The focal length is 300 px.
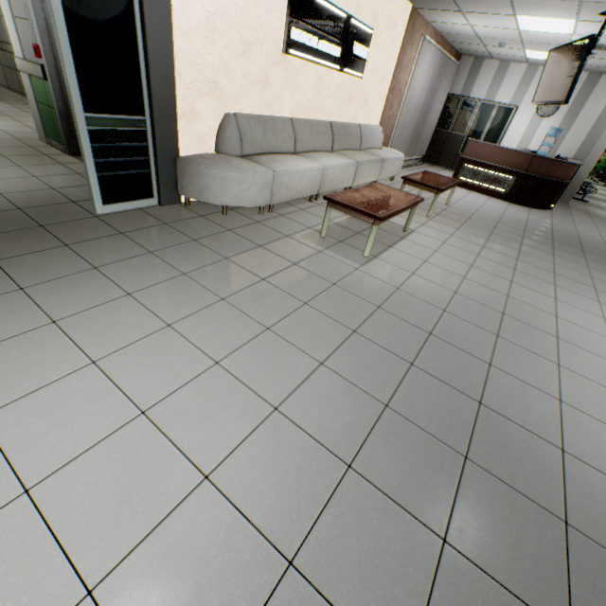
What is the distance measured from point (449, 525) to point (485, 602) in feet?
0.86

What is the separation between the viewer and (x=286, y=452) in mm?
1570

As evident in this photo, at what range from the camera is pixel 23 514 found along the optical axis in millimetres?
1186

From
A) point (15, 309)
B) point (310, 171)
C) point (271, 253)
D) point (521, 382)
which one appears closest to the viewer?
point (15, 309)

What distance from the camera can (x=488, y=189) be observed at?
827 cm

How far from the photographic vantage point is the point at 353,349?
7.54ft

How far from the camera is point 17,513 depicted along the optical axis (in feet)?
3.89

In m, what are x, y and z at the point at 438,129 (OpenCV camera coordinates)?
(4.82, -6.16, 10.74)

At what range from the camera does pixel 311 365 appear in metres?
2.10

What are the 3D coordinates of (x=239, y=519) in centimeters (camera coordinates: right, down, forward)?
(-27, 93, 130)

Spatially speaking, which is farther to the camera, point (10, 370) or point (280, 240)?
point (280, 240)

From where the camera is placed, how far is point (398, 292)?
314cm

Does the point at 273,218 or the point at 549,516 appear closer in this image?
the point at 549,516

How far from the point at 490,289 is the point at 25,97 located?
11258 mm

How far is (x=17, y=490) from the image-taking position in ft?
4.09

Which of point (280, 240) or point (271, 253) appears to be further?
point (280, 240)

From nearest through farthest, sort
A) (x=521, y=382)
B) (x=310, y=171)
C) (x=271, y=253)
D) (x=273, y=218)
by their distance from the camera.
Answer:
(x=521, y=382)
(x=271, y=253)
(x=273, y=218)
(x=310, y=171)

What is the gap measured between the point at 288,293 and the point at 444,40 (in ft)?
32.9

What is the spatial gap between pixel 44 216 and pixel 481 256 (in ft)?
17.9

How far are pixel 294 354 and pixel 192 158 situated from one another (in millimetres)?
2887

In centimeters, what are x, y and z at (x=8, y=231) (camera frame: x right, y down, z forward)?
(-270, -65, 278)

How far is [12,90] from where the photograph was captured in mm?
7898

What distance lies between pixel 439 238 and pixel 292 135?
112 inches
